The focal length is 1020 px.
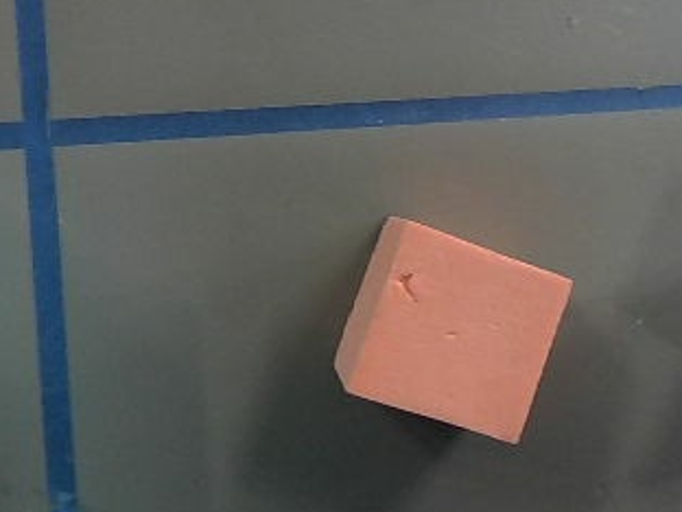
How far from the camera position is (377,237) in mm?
399

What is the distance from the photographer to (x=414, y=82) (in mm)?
395

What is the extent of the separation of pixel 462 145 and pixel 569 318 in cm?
8.3

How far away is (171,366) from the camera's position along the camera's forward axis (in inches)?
15.56

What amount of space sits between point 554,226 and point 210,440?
156 mm

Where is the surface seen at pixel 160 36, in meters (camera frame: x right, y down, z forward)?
(-0.067, -0.082, 0.385)

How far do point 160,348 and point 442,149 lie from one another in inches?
5.13

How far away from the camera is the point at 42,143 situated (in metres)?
0.384

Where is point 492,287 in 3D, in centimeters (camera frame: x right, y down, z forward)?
(5.2, 1.1, 34.6)

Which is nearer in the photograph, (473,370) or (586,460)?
(473,370)

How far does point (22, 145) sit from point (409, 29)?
0.489 ft

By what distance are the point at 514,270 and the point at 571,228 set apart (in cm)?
7.1

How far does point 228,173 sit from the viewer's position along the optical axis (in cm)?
39.1

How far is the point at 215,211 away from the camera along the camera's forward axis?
0.392 metres

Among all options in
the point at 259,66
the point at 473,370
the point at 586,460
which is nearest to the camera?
the point at 473,370

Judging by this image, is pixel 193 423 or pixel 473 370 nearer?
pixel 473 370

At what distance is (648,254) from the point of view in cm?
41.1

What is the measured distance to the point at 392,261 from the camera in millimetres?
345

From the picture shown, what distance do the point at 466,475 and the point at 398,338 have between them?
9.4 centimetres

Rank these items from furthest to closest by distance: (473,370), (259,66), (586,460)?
(586,460)
(259,66)
(473,370)

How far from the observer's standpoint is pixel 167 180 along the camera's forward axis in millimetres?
389

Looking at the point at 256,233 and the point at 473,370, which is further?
the point at 256,233

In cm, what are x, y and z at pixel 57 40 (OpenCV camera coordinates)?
(-10.3, -7.9, 38.2)
